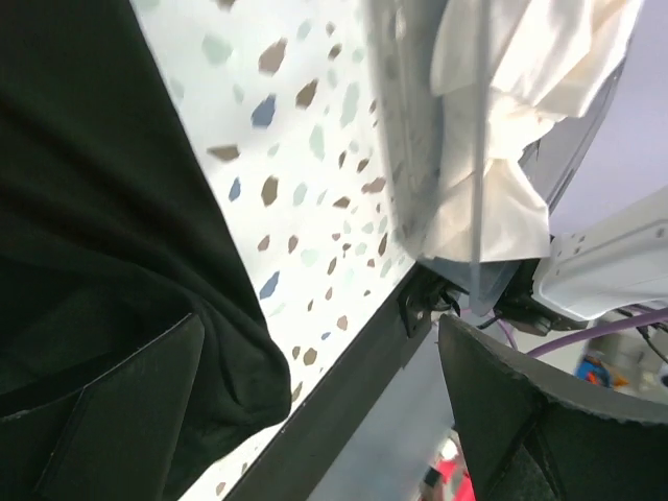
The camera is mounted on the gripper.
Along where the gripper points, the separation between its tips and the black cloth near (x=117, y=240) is 3.0cm.
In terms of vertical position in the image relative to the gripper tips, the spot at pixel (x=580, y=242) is further up.
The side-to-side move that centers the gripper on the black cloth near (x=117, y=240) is 8.0cm to the left.
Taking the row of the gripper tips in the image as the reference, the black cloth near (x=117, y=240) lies above it.
